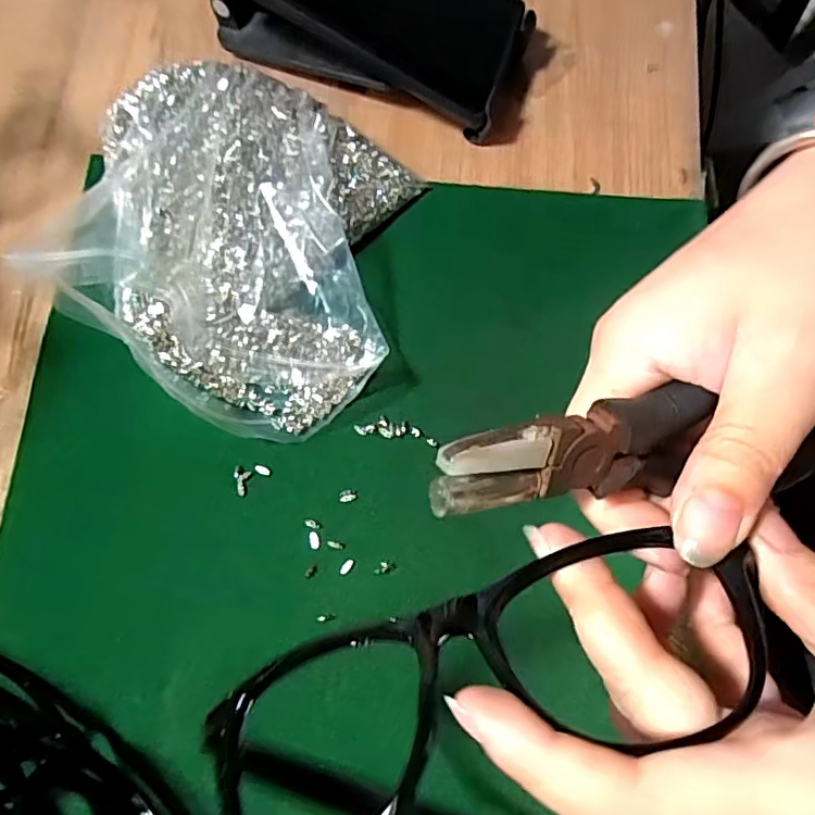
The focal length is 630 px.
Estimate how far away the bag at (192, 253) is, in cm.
28.7
